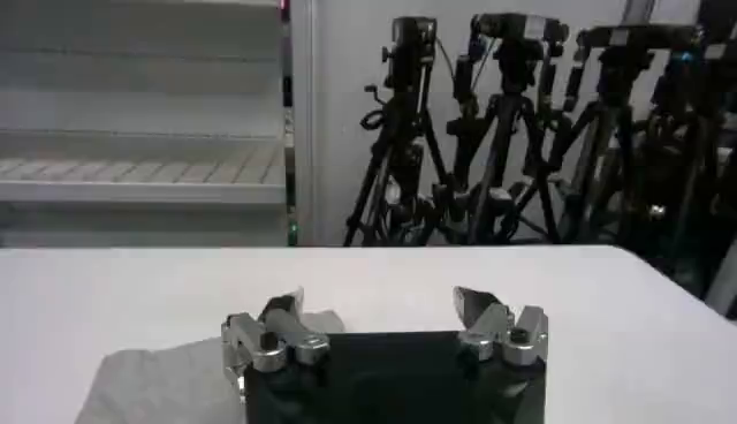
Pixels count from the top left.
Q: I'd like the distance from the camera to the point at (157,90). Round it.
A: 102 centimetres
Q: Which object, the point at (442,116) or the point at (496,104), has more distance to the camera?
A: The point at (442,116)
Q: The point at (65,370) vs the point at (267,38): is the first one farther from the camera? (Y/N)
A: N
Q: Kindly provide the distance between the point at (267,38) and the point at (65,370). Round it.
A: 94 centimetres
